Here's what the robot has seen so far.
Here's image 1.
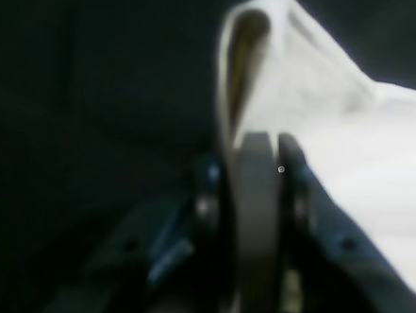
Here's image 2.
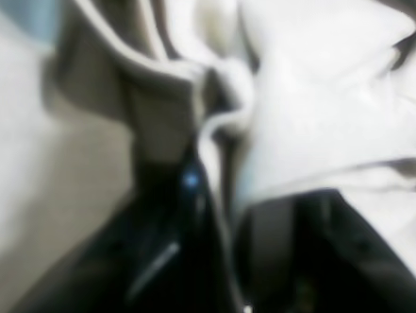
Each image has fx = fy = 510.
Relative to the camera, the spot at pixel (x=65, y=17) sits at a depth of 14.2 cm.
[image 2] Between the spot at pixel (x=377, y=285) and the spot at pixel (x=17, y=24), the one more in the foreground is the spot at pixel (x=377, y=285).
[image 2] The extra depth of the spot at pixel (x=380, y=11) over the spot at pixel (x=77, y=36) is 7.0 cm.
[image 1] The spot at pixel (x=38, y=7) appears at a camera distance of 25.6 cm.
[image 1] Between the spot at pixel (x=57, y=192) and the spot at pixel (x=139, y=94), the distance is 5.8 cm.
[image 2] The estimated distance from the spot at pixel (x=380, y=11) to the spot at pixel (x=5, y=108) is 15.1 cm.
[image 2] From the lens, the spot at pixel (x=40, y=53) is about 14.1 cm away.
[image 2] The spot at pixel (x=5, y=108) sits 13.9 cm from the camera.
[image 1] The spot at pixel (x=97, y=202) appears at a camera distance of 23.6 cm.
